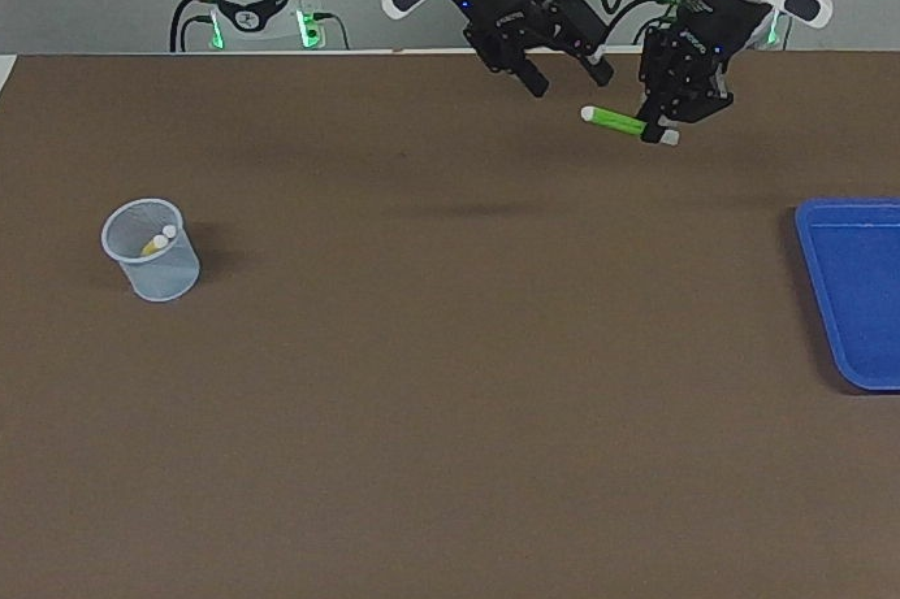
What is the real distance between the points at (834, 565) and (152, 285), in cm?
83.0
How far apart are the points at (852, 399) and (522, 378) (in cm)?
38.1
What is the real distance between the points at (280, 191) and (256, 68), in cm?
24.2
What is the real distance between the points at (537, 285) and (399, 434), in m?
0.249
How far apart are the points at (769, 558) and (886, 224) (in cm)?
47.1
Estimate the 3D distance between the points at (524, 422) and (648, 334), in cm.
18.7
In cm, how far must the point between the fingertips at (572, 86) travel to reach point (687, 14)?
13.1
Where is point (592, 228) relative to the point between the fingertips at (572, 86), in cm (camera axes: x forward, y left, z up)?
25.2, -4.7, -14.9
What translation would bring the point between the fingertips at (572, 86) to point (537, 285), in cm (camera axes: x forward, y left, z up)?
20.1, 2.7, -22.0
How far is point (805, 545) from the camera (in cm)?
82.9
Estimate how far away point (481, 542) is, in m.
0.828
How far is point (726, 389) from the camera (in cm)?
93.0
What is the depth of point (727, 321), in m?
0.982
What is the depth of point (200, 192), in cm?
107.8
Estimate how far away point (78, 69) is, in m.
1.205
